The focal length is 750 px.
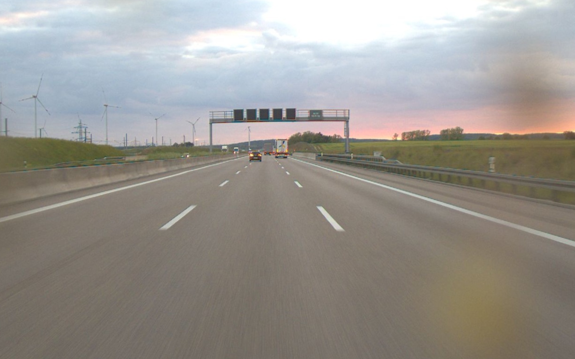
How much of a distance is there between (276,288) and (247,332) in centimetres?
204

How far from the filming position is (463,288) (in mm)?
8546

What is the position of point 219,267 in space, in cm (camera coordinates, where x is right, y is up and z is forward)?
(-89, -109, 988)

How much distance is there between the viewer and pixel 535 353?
19.1 feet

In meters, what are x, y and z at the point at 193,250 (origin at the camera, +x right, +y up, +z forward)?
(-1.44, -1.04, 11.55)

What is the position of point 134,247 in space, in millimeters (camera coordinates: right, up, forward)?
(-2390, -1012, 11811)

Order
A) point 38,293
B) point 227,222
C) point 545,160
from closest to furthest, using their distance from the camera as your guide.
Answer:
point 38,293 < point 227,222 < point 545,160

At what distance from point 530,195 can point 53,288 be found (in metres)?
21.0

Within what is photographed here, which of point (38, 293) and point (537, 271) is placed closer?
point (38, 293)

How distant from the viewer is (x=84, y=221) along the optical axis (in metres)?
15.9

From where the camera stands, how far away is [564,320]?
7.00 m

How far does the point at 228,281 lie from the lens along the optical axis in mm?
8847

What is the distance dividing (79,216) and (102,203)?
4.19 metres

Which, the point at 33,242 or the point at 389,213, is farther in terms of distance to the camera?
the point at 389,213

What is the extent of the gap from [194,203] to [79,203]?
10.5ft

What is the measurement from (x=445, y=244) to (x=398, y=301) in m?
5.14

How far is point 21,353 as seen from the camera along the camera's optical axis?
566cm

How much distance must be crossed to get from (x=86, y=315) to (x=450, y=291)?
3944 millimetres

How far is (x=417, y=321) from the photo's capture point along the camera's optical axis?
6.88 meters

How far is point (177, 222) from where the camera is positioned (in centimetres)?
1590

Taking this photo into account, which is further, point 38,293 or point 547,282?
point 547,282

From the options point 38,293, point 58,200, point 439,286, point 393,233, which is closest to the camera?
point 38,293

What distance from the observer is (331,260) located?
10.7 m
